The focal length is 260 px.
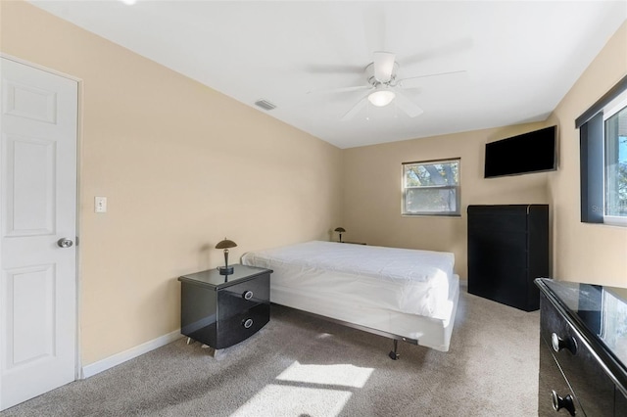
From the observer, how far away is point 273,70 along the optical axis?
2.33m

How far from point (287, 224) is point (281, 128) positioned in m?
1.40

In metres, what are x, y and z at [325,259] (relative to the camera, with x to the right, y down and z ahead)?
(0.13, 0.53, 2.64)

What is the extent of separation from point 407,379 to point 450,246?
2.84m

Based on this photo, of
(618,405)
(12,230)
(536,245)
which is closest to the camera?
(618,405)

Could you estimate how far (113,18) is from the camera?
68.2 inches

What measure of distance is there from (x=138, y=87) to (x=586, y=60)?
12.1 ft

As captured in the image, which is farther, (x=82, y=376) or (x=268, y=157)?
(x=268, y=157)

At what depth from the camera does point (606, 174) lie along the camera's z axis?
2.15 m

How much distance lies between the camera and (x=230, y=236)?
289 centimetres

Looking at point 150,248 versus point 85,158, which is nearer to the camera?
point 85,158

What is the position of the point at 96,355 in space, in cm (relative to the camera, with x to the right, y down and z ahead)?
(-159, 108, 188)

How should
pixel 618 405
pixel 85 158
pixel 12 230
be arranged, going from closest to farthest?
1. pixel 618 405
2. pixel 12 230
3. pixel 85 158

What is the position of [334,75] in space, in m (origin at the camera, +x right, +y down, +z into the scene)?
(0.20, -1.23, 2.38)

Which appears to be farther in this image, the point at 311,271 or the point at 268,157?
the point at 268,157

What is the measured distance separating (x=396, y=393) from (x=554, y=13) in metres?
2.64

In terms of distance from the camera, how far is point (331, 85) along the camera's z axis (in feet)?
8.47

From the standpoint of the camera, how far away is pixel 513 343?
2326 millimetres

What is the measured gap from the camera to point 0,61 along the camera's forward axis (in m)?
1.51

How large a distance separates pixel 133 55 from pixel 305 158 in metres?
2.53

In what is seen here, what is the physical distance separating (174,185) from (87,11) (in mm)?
1301

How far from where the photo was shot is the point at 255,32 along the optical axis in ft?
6.03

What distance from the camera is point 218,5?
1598mm
